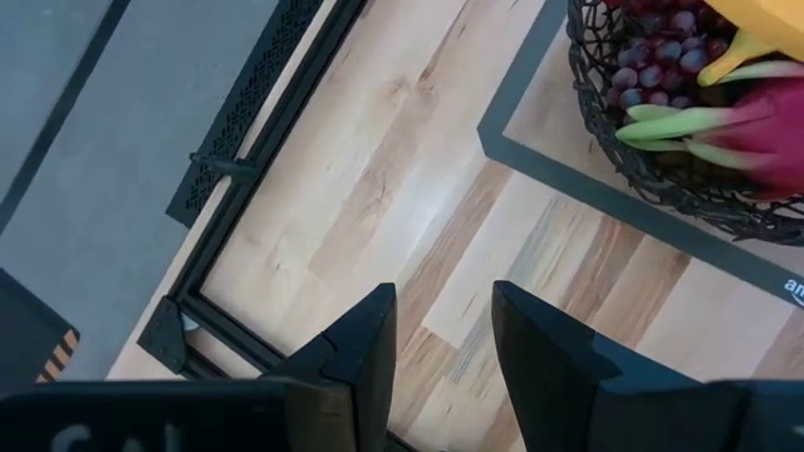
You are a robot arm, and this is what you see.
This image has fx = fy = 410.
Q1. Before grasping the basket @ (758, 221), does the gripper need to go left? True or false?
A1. False.

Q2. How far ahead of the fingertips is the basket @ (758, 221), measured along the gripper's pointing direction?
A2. Approx. 6.2 in.

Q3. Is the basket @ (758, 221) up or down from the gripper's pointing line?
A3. Down.

